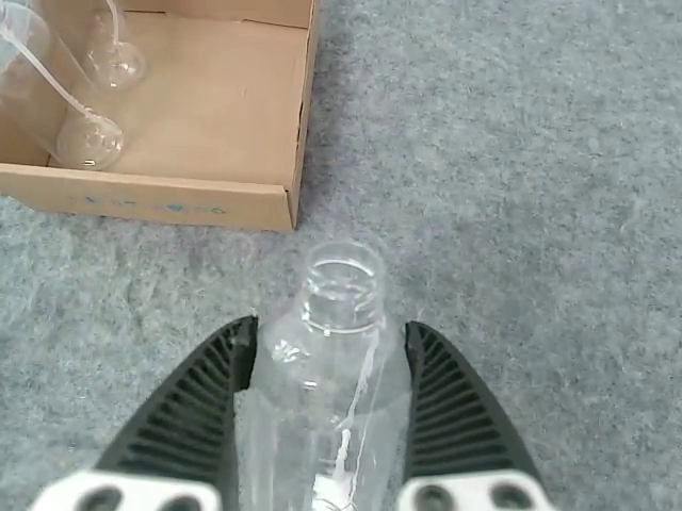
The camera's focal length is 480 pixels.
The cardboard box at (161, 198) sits 24.1 centimetres from the camera.
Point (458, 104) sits 31.6 centimetres from the camera.
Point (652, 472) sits 24.6 centimetres from the camera.
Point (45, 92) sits 26.8 centimetres from the camera.
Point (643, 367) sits 26.3 centimetres from the camera.
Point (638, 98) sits 32.1 centimetres from the camera.
